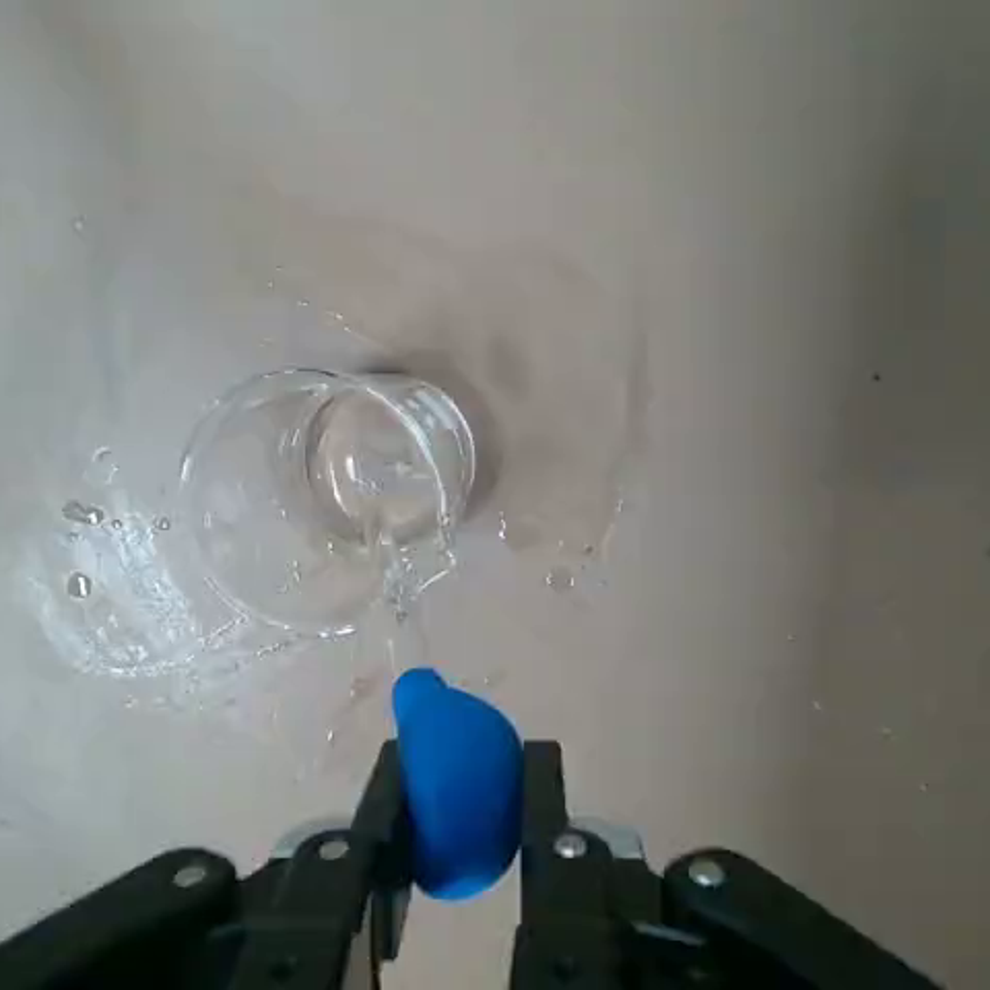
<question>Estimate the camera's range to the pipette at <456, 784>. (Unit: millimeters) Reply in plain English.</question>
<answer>Along the camera's viewing axis, the pipette at <456, 784> is 131 mm out.</answer>
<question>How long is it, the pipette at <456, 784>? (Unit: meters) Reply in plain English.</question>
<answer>Measured end to end, the pipette at <456, 784> is approximately 0.034 m.</answer>
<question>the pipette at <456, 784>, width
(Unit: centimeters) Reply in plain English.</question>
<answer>The real-world width of the pipette at <456, 784> is close to 2.0 cm.</answer>
